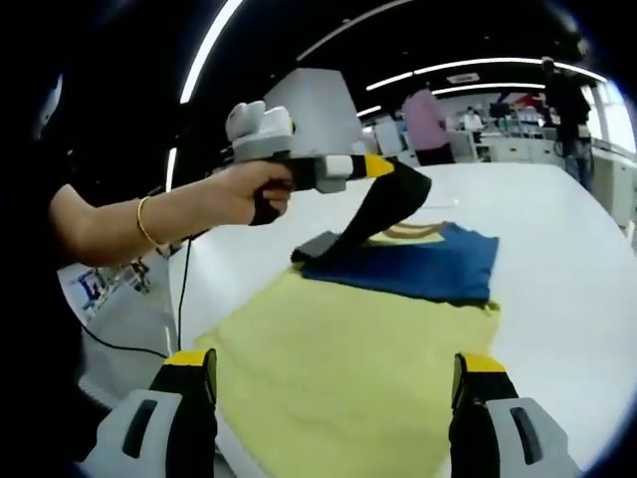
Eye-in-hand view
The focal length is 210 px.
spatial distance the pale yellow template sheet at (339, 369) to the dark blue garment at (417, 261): 185 millimeters
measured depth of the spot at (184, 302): 461 millimeters
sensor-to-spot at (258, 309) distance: 323 millimeters
